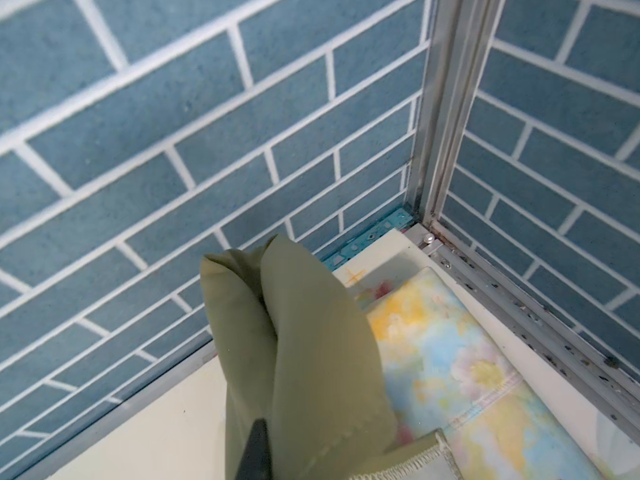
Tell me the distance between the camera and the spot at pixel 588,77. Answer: Roughly 9.7 in.
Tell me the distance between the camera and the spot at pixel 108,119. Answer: Roughly 6.5 in.
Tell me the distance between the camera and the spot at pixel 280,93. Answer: Roughly 8.9 in.
